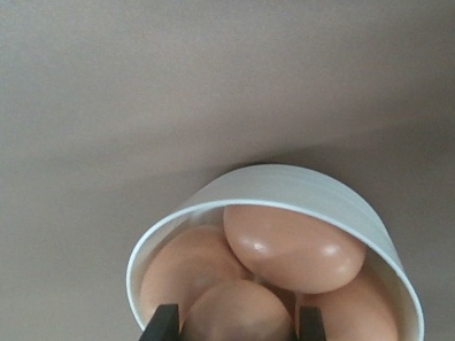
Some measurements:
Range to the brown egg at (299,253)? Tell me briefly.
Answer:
Close to 15.7 cm.
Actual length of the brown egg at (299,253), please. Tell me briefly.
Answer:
Maybe 5.2 cm.
